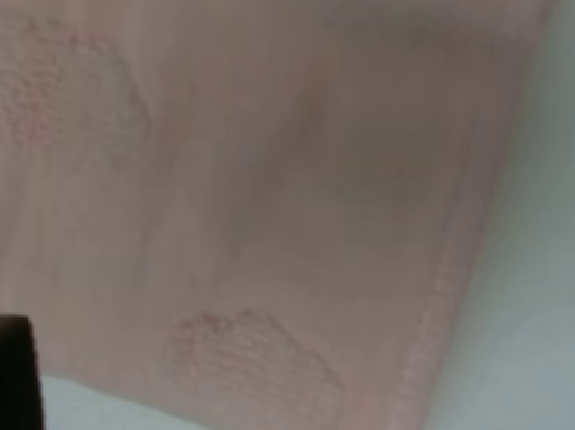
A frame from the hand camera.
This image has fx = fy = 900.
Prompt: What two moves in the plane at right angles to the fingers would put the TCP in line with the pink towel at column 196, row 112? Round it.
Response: Left 0.03 m, up 0.01 m.

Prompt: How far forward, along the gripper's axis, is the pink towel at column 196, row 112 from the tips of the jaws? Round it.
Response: 0.06 m.

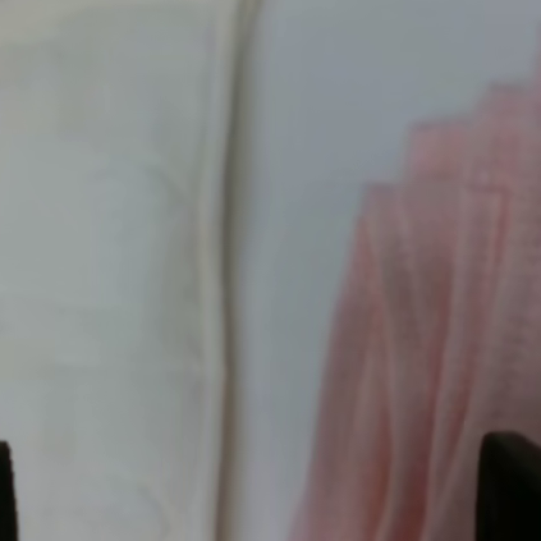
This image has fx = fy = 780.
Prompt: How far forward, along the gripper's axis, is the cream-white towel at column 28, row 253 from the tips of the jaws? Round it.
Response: 0.13 m.

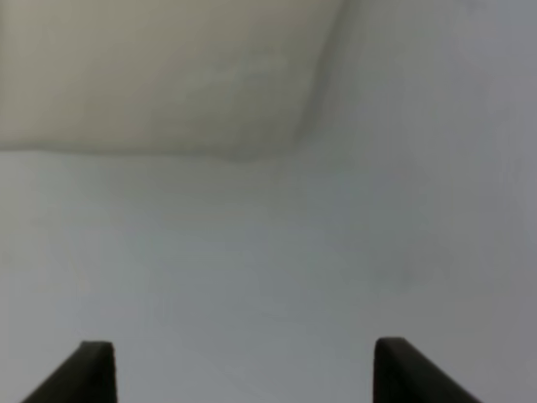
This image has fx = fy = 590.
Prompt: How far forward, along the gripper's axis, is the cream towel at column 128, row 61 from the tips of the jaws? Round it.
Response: 0.09 m.

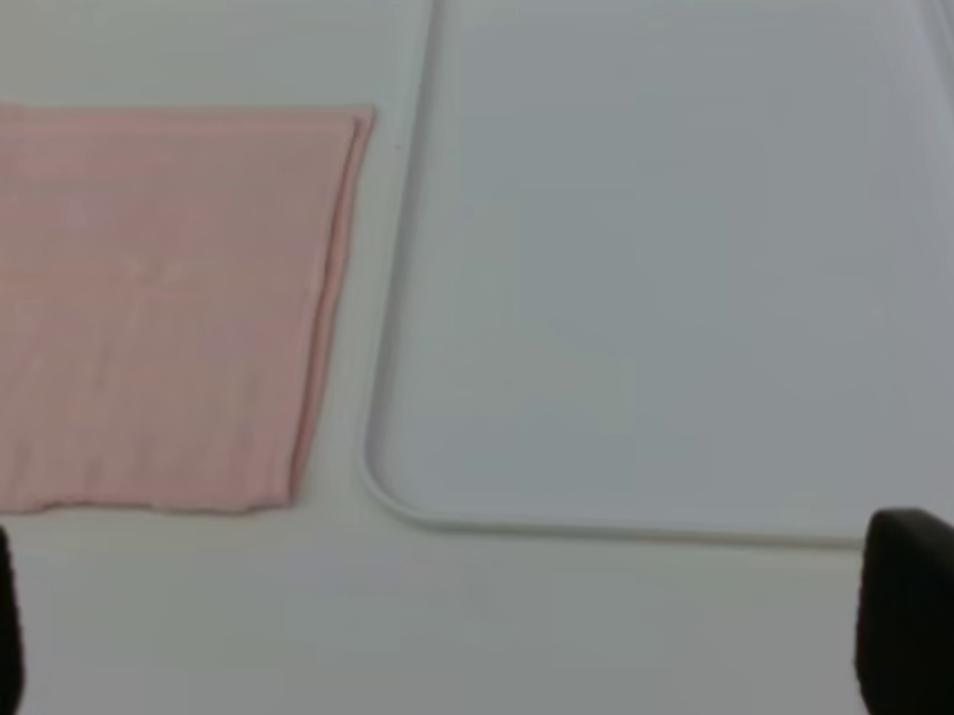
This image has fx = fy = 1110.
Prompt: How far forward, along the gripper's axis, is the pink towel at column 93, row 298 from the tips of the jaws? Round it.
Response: 0.37 m.

